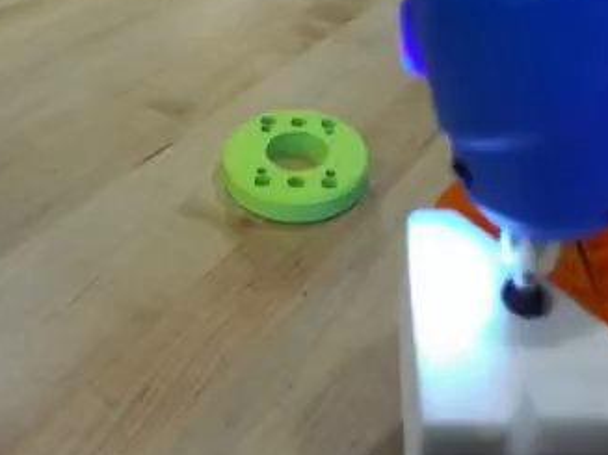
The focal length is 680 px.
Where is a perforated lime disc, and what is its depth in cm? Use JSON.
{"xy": [296, 153], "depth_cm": 43.2}
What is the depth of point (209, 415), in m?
0.297
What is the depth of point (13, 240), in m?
0.363
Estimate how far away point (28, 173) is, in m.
0.404
